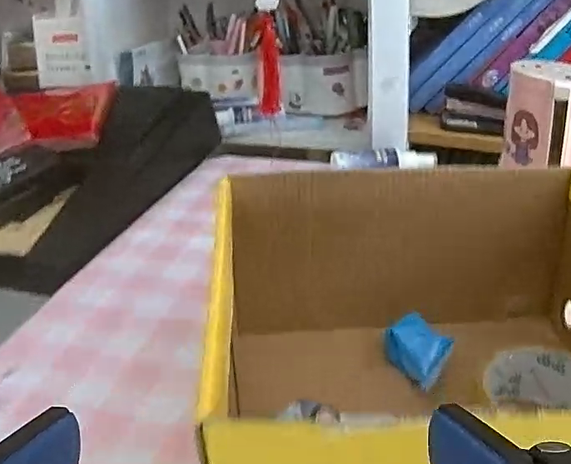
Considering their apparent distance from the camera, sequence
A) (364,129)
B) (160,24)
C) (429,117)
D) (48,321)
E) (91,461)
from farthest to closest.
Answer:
(160,24) → (364,129) → (429,117) → (48,321) → (91,461)

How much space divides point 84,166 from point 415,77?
0.401 metres

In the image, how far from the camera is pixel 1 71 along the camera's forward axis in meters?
1.014

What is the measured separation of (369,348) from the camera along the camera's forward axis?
408 mm

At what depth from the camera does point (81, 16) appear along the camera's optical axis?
2.719ft

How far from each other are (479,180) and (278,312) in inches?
6.34

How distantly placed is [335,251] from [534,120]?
0.639 ft

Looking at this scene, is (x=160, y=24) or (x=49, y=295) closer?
(x=49, y=295)

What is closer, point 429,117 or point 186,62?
point 429,117

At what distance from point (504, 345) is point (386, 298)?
89 millimetres

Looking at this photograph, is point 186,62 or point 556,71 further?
point 186,62

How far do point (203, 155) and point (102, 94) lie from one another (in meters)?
0.158

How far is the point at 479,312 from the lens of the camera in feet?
1.385

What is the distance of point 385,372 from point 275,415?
7.8 cm

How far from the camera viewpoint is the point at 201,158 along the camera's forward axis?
741 mm

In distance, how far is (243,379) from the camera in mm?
385

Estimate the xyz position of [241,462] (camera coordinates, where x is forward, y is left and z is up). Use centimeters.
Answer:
(20.2, 1.5, -7.9)

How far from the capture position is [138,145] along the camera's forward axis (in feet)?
2.153

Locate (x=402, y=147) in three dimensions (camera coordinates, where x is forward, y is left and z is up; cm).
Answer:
(69.5, -13.3, 9.6)

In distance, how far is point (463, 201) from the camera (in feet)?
1.270

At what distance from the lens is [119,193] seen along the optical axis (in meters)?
0.594

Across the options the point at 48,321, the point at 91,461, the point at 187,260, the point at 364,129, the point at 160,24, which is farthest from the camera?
the point at 160,24

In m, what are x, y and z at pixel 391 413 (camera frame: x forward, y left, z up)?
(0.354, -0.064, -0.107)
